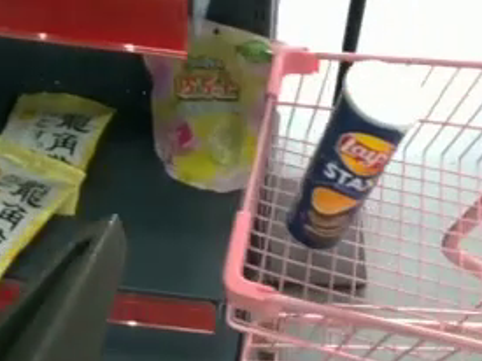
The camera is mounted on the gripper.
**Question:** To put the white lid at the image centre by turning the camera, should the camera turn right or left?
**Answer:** Right

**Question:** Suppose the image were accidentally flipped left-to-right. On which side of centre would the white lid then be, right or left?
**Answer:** Left

